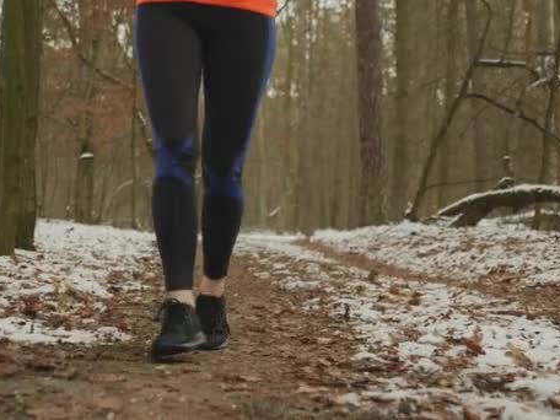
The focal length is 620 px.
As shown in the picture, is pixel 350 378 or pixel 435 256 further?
pixel 435 256

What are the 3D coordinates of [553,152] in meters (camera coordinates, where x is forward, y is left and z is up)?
(18.62, -8.25, 1.72)

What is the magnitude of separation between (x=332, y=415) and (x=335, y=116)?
31.7m

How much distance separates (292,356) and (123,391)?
0.86 meters

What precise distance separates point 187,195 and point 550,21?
57.7 ft

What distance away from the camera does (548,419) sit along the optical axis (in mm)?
1686

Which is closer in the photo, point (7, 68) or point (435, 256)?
point (7, 68)

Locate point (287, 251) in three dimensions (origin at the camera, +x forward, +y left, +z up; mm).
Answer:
(10304, -133, -682)

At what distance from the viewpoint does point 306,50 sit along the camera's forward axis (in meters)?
31.5

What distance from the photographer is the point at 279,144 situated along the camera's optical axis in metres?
34.6

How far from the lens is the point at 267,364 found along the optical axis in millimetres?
2439

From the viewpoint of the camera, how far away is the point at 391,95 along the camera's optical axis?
85.7 ft

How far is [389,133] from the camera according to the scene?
27925 mm

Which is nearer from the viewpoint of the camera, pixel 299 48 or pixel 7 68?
pixel 7 68

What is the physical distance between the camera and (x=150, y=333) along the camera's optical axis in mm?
2952

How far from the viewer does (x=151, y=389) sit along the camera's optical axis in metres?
1.94

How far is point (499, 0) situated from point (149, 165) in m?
18.7

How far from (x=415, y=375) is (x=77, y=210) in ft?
58.3

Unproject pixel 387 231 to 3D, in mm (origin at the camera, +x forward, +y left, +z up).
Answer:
(11337, -1966, -393)

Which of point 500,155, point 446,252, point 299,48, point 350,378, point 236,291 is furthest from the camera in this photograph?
point 299,48

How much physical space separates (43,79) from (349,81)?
16346 mm

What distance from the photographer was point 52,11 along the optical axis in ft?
59.4

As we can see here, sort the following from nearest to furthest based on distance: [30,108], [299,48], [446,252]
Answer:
[30,108]
[446,252]
[299,48]
